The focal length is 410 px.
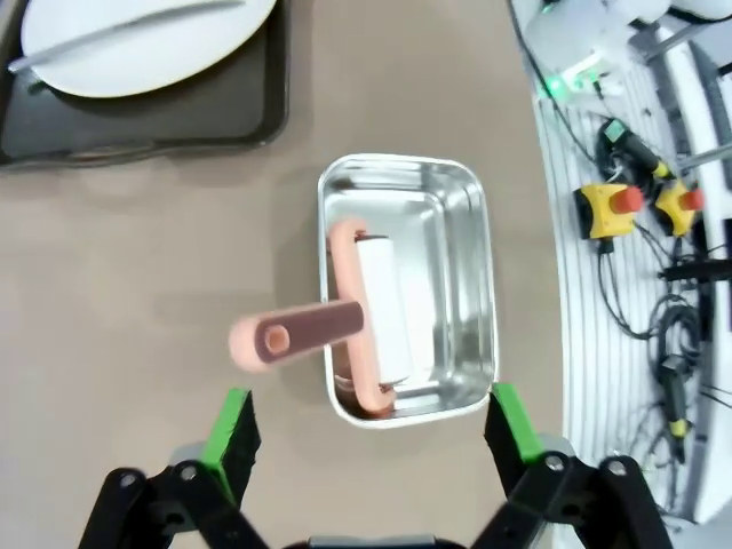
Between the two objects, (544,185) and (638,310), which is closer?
(544,185)

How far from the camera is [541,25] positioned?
1.842ft

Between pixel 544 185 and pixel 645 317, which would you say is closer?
pixel 544 185

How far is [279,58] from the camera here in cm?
31.1

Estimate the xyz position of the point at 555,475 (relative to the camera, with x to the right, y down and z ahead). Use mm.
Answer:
(48, 49, 89)

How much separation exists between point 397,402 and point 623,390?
0.507m

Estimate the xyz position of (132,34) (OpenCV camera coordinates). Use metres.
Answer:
(-0.200, -0.211, 0.272)

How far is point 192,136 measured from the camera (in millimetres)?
299

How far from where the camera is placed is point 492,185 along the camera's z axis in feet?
1.220

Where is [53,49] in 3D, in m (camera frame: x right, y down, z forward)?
(-0.277, -0.205, 0.250)

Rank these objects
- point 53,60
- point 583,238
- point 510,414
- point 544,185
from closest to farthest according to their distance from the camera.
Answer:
point 510,414 < point 53,60 < point 544,185 < point 583,238

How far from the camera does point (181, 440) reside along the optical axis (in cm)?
28.1

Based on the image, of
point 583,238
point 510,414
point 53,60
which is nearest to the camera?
point 510,414

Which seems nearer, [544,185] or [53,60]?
[53,60]

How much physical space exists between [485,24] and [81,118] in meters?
0.421

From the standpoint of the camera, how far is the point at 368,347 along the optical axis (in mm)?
276

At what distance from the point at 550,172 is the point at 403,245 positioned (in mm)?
372

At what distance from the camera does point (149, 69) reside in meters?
0.273

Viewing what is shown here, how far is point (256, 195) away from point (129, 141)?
11.8 centimetres

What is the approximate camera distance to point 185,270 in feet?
0.962

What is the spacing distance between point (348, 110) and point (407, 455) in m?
0.300

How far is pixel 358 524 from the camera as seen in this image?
0.313 m

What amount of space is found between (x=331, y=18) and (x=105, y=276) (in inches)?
12.04
